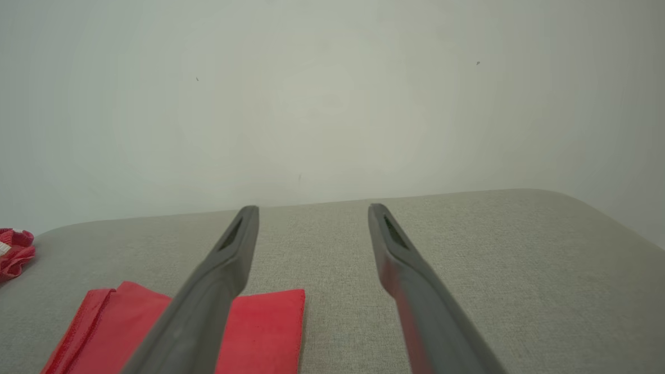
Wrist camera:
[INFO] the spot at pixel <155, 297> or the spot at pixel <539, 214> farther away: The spot at pixel <539, 214>.
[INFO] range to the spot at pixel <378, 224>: 10 centimetres.
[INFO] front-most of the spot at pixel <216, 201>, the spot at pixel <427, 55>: The spot at pixel <427, 55>.
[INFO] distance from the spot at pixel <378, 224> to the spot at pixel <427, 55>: 55 centimetres.
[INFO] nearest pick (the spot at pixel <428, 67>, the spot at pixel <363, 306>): The spot at pixel <363, 306>.
